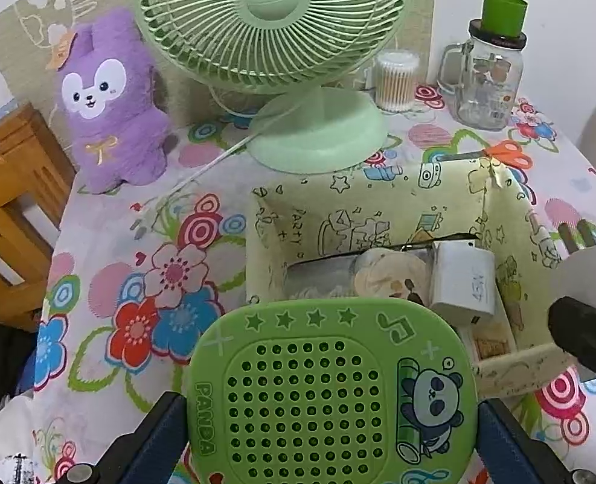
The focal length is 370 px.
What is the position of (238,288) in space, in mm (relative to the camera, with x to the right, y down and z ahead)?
(-54, 41, 332)

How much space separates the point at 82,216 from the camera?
43.4 centimetres

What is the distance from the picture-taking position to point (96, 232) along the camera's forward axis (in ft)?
1.341

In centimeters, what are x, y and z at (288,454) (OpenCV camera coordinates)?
(-0.4, 6.3, 9.8)

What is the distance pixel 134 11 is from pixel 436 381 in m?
0.324

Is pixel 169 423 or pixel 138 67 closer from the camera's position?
pixel 169 423

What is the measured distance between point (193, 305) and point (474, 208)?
26.0cm

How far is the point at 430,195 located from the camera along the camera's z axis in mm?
271

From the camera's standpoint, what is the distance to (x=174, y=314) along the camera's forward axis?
12.71 inches

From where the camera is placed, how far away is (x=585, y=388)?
22.5cm

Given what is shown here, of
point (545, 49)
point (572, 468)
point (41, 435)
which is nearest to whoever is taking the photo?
point (572, 468)

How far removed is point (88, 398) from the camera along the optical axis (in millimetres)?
280

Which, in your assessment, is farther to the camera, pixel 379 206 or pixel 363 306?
pixel 379 206

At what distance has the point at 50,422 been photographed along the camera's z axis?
26.6 cm

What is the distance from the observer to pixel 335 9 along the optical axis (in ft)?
0.773

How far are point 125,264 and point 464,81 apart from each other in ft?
1.504

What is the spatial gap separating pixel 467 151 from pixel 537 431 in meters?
0.332

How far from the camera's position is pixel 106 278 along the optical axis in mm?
361

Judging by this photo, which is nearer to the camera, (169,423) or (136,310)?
(169,423)

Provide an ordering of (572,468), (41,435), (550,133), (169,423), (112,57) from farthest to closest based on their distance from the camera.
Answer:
(550,133)
(112,57)
(41,435)
(572,468)
(169,423)

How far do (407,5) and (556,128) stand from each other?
35.8cm

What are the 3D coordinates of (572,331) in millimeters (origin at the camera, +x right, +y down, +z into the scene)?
(92, 27, 97)

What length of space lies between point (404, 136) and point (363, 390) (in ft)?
1.317
